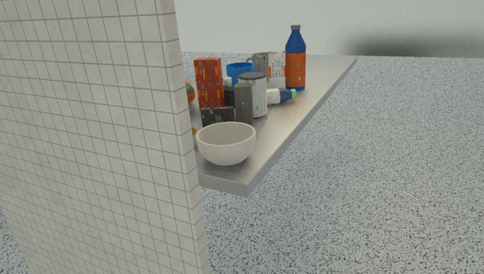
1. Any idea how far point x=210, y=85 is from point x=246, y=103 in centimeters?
15.0
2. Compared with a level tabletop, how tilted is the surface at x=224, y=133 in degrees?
76
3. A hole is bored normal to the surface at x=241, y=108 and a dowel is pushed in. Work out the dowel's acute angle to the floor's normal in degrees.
90
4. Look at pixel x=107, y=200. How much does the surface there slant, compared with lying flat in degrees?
90
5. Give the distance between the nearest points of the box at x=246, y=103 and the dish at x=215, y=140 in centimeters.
10.9
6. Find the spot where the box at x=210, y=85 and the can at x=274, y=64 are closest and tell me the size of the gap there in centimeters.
19.6
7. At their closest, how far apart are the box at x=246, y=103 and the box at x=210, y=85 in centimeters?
8.1
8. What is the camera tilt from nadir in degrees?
66
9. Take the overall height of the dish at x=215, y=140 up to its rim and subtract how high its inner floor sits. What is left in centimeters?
4.8
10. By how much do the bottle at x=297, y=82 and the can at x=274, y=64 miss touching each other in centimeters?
0.7
